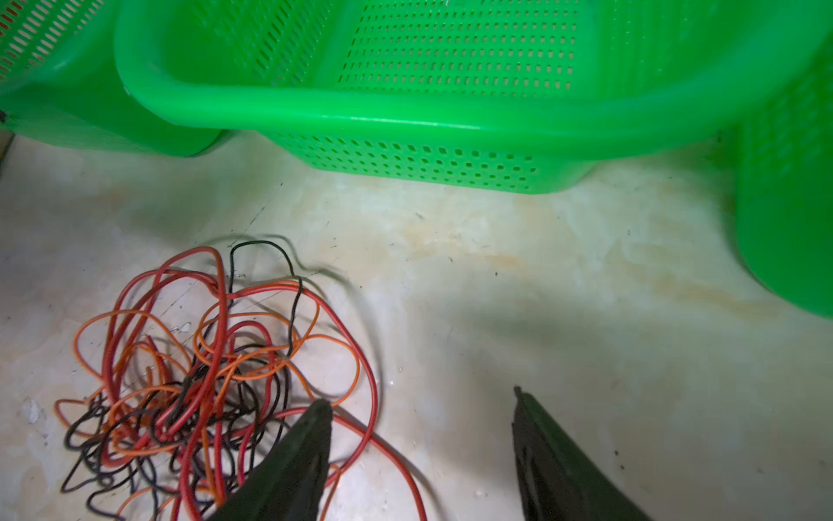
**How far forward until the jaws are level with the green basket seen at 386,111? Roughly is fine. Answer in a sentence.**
Measured along the approach axis, the fingertips are short of the green basket seen at 386,111 by 4cm.

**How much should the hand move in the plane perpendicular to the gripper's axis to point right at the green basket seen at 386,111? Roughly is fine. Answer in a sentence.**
The planar move that aligns the end effector with the green basket seen at 386,111 is 1cm left and 8cm up.

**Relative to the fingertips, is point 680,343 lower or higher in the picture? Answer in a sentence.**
In the picture, point 680,343 appears higher than the fingertips.

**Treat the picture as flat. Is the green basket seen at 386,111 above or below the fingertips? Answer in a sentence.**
The green basket seen at 386,111 appears above the fingertips in the picture.

